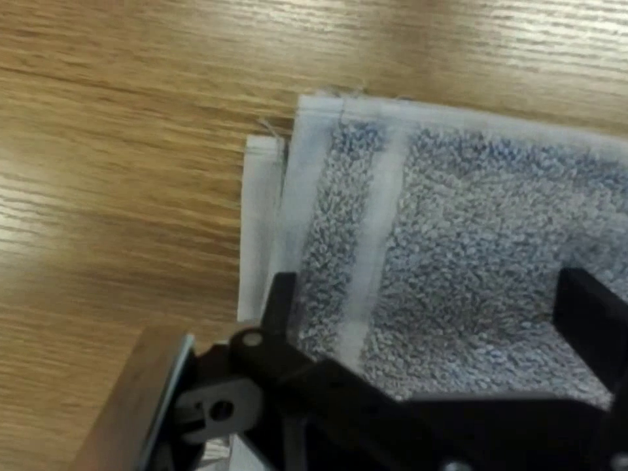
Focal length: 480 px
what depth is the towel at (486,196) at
16.6 centimetres
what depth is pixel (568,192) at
16.1 centimetres
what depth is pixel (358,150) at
17.0 centimetres
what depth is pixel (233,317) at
20.5 centimetres
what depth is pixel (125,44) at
18.8 centimetres
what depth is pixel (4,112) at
20.0 centimetres
